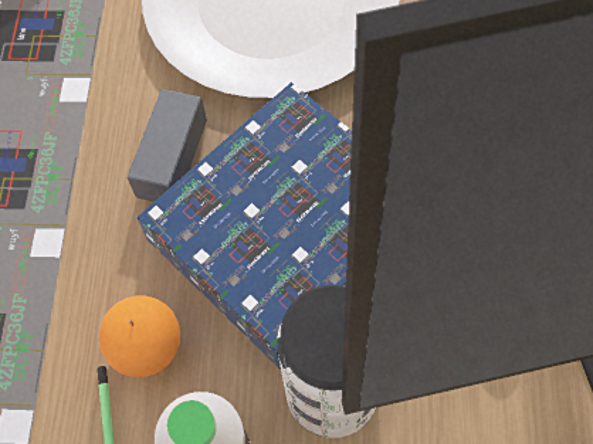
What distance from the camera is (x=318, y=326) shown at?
56.5 centimetres

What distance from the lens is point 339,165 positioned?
72.9cm

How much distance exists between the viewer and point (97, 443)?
2.270 ft

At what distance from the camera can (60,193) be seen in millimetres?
1823

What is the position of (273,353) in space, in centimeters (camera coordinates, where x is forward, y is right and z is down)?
(68.3, -1.8, 10.0)

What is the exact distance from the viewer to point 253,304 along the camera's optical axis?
682mm

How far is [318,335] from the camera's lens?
0.563 metres

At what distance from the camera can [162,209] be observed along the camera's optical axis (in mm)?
718

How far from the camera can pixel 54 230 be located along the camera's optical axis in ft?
5.867

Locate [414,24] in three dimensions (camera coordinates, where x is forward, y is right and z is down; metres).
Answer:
(0.200, 0.027, -0.044)

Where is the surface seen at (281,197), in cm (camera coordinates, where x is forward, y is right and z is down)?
(71.9, -1.2, -1.9)

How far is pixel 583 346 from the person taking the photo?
0.521 meters
